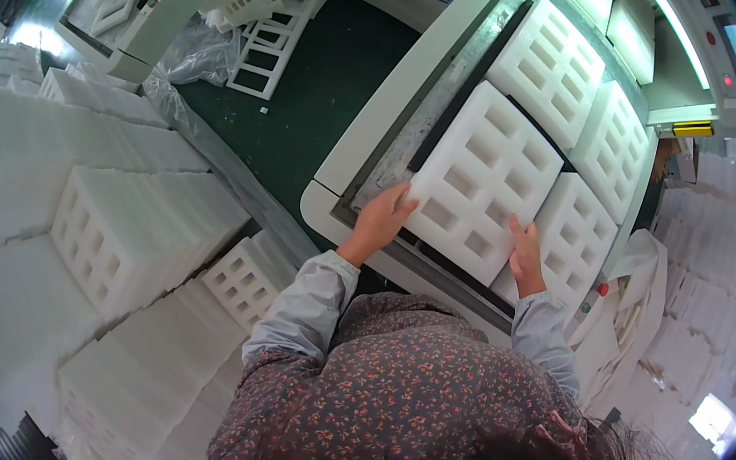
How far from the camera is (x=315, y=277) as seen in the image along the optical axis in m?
0.383

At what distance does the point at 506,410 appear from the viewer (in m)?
0.181

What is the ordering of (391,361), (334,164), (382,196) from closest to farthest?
(391,361) → (382,196) → (334,164)

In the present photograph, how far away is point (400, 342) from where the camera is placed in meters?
0.242

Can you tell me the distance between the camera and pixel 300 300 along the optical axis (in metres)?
0.369

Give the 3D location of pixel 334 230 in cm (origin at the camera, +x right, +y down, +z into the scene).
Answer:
(-5.9, 0.1, 49.2)

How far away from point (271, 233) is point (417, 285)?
34.14 inches

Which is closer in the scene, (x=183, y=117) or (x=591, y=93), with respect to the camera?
(x=591, y=93)

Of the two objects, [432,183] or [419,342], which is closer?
[419,342]

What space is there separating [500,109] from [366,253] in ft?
1.137

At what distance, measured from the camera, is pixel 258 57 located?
1.133 metres

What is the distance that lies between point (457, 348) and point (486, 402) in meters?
0.059

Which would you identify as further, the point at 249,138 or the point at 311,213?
the point at 249,138

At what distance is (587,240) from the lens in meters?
0.499

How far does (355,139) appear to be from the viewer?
481 millimetres

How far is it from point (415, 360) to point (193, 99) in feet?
5.211

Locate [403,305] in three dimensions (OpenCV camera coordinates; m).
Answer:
(0.061, 0.128, 0.462)

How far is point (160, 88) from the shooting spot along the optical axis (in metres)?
1.032

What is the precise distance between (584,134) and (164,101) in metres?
1.709

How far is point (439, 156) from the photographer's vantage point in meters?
0.464

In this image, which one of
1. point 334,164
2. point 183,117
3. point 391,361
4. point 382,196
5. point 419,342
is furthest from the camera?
point 183,117

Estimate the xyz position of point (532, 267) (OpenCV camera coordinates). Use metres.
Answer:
(0.279, 0.065, 0.413)

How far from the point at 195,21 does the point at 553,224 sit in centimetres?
190.8
